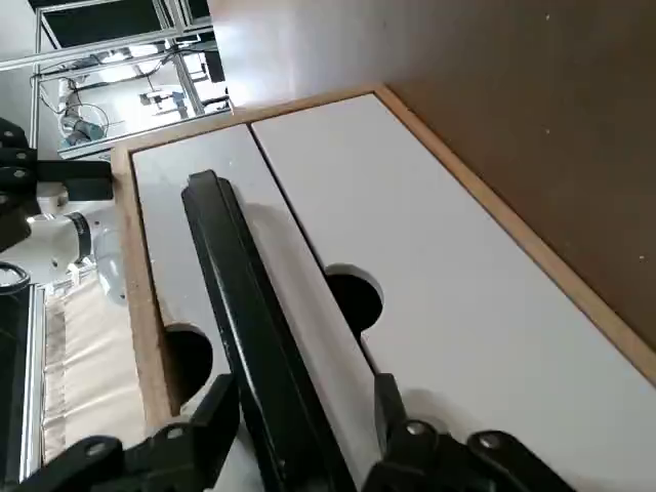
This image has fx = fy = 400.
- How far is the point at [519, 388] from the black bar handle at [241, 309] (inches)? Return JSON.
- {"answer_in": 4.6}
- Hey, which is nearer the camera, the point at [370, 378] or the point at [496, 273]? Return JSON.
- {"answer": "point at [370, 378]"}
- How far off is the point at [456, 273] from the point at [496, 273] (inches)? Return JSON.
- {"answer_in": 0.8}
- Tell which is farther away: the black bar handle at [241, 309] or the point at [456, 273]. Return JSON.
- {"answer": "point at [456, 273]"}
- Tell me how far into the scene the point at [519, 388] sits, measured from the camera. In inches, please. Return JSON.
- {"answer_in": 6.3}
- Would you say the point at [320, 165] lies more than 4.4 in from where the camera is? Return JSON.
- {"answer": true}
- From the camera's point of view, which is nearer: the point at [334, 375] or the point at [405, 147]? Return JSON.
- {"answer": "point at [334, 375]"}
